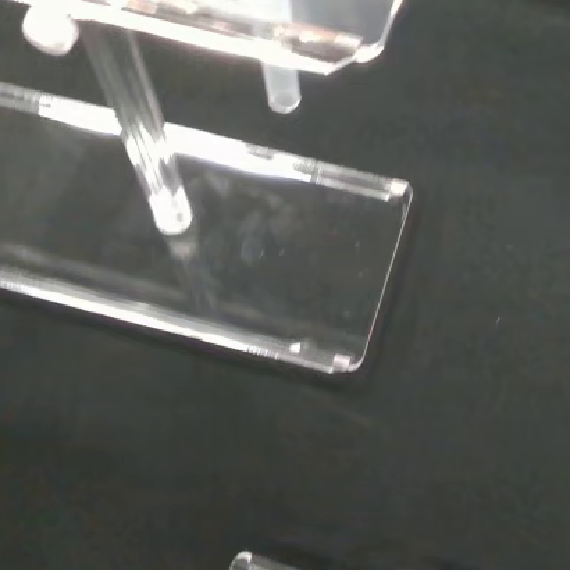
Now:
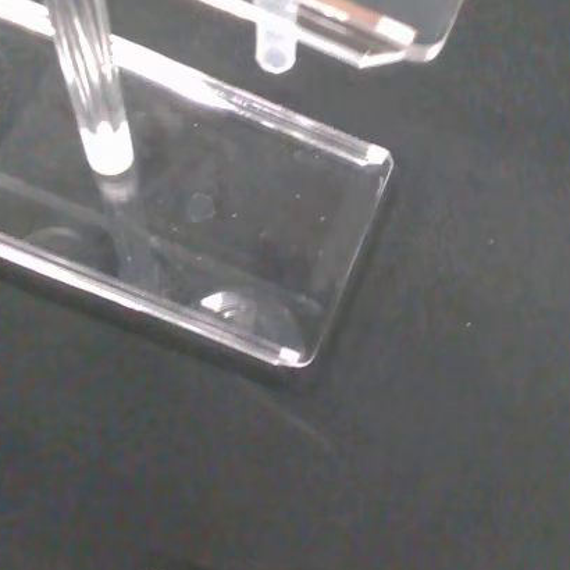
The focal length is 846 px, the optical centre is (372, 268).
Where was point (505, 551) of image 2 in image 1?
[554, 513]
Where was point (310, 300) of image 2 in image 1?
[354, 316]
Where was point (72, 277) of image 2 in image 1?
[151, 320]
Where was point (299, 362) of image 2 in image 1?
[350, 367]
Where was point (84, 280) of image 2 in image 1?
[161, 321]
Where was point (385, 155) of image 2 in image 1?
[405, 185]
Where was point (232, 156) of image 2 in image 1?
[275, 205]
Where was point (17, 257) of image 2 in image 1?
[106, 309]
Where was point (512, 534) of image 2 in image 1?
[558, 498]
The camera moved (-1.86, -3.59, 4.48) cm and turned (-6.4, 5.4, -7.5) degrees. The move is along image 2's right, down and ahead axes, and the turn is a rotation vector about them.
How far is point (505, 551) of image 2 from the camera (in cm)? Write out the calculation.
Match in image 1: (554, 513)
Lens distortion: small
Corrected for the turn = (554, 513) rotated by (6.4, -5.4, 7.5) degrees = (443, 426)
Shift in y = 426 - 551 = -125 px
Pixels from centre = 426 - 268 = 158 px
Depth = (focal length * move down - pixels from centre * move ahead) / shift = (846 * (-3.59) - 158 * 4.48) / (-125) = (-3037.14 - 707.84) / (-125) = -3744.98 / (-125) = 30.0 cm
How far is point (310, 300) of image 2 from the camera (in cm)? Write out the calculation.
Match in image 1: (354, 316)
Lens distortion: small
Corrected for the turn = (354, 316) rotated by (6.4, -5.4, 7.5) degrees = (274, 214)
Shift in y = 214 - 300 = -86 px
Pixels from centre = 214 - 268 = -54 px
Depth = (focal length * move down - pixels from centre * move ahead) / shift = (846 * (-3.59) - (-54) * 4.48) / (-86) = (-3037.14 - (-241.92)) / (-86) = -2795.22 / (-86) = 32.5 cm
